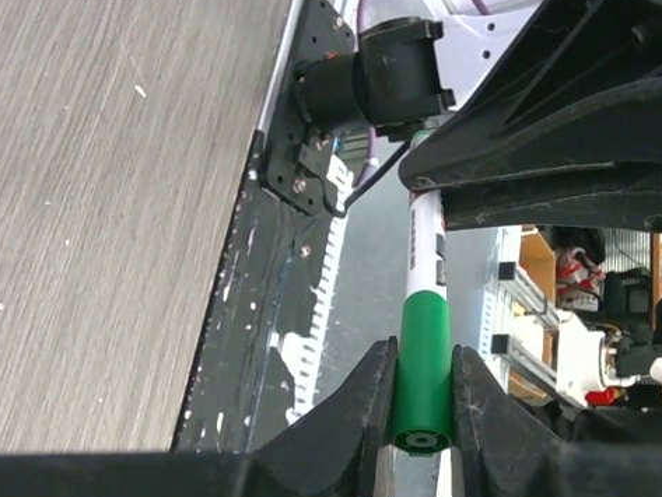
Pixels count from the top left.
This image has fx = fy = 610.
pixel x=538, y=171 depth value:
0.147 m
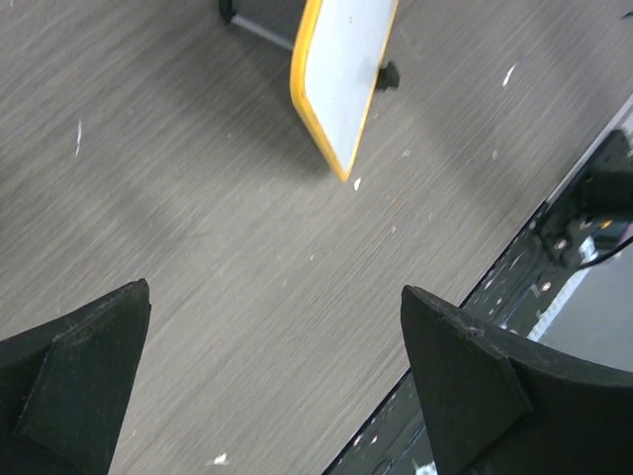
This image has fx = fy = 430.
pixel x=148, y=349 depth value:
0.332 m
